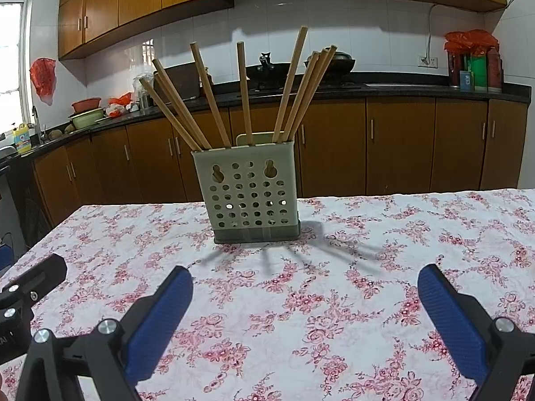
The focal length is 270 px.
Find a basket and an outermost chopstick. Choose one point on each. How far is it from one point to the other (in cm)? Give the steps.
Basket: pixel (247, 185), depth ~ 35.1 cm
Outermost chopstick: pixel (175, 122), depth ~ 30.3 cm
Gap across the image ~ 11.4 cm
Depth gap = 35.1 - 30.3 = 4.8 cm
Straight-line distance = sqrt(gap across the image**2 + depth gap**2) = sqrt(11.4**2 + 4.8**2) = 12.4 cm
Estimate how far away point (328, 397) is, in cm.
17.2
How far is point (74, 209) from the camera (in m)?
1.367
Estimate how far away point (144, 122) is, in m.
1.473
